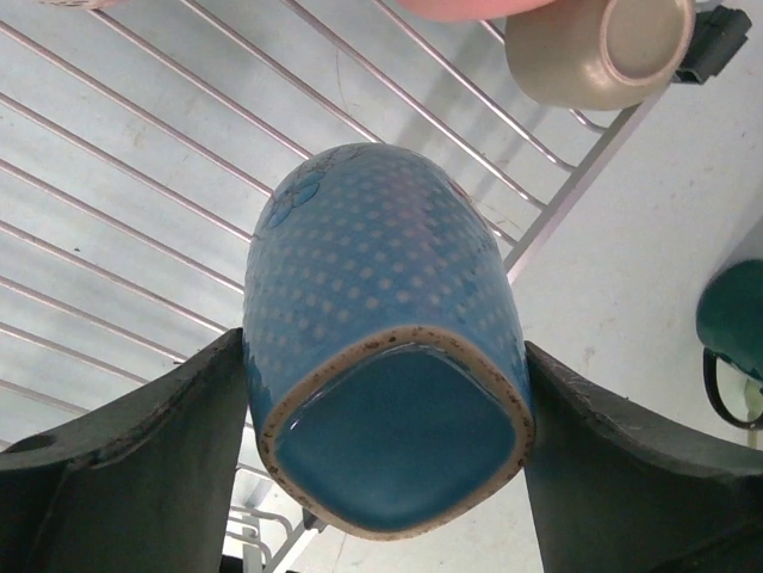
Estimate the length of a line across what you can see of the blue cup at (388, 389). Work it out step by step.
Real size ≈ 9.8 cm
Edges: (356, 145), (408, 534)
Size in pixels = √((408 - 356)² + (534 - 145)²) = 392 px
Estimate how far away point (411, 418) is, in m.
0.104
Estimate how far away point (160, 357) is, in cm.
29.7
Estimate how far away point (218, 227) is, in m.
0.276
